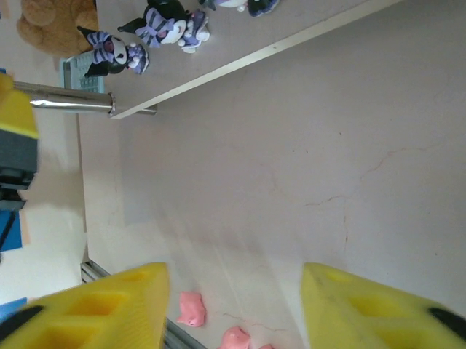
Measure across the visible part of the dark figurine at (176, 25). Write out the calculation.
Actual size: about 5.6 cm
Edge pixels: (135, 19), (207, 30)
Apparent size = sqrt((207 - 135)^2 + (30 - 19)^2) = 73 px
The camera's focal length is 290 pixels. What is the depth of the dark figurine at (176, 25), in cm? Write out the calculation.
Depth = focal length * actual size / apparent size = 290 * 5.6 / 73 = 22.2 cm
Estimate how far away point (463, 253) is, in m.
0.18
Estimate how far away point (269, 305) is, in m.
0.30
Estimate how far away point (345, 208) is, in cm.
23.1
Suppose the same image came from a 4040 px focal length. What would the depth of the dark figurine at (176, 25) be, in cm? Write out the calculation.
Depth = focal length * actual size / apparent size = 4040 * 5.6 / 73 = 309.9 cm
